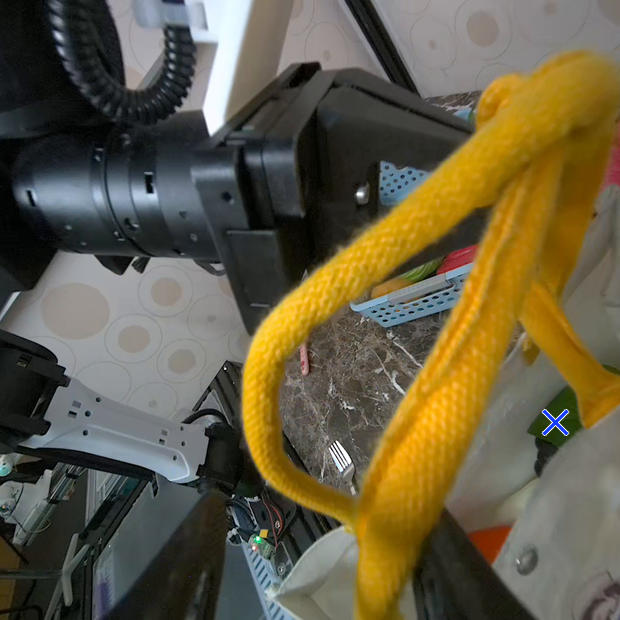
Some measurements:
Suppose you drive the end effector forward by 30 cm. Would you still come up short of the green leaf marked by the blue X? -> No.
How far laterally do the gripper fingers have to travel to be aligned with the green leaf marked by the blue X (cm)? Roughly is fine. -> Right by 19 cm.
